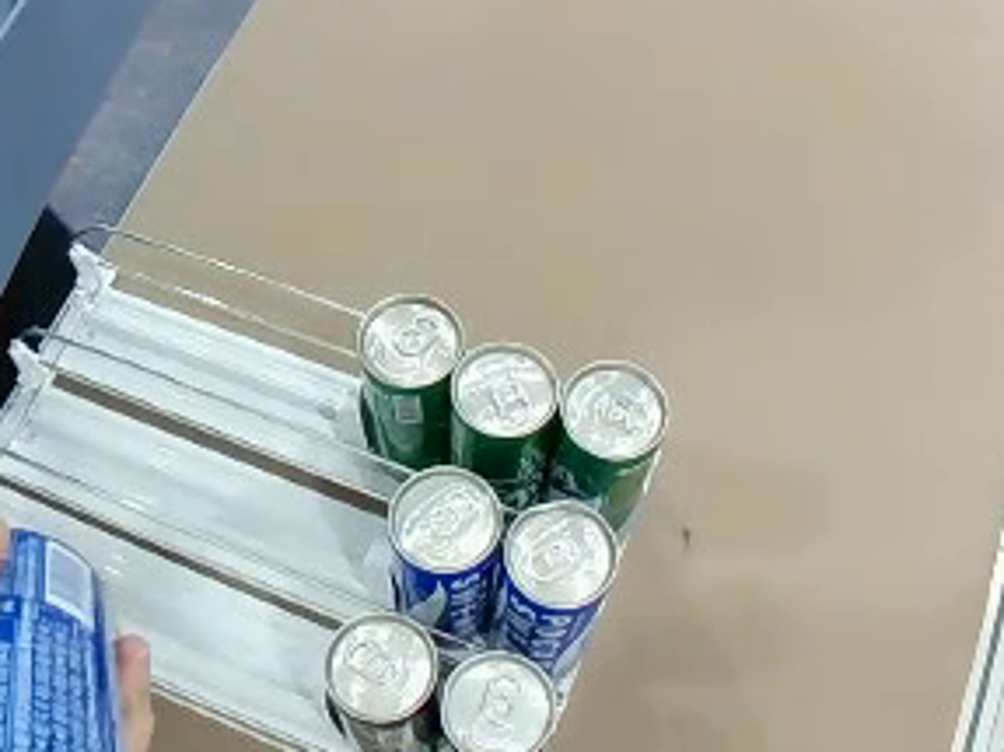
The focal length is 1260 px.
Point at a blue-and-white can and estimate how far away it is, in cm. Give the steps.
Pixel: (564, 550)
Edge pixels: (503, 561), (599, 604)
Size in the image = √((599 - 503)² + (604 - 561)²) = 105 px
Physical size ≈ 4.7 cm
Distance from the camera = focal length · physical size / size in the image = 1260 · 4.7 / 105 = 56.4 cm
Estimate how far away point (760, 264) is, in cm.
77.5
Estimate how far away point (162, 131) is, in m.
2.029
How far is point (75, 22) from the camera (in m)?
0.535
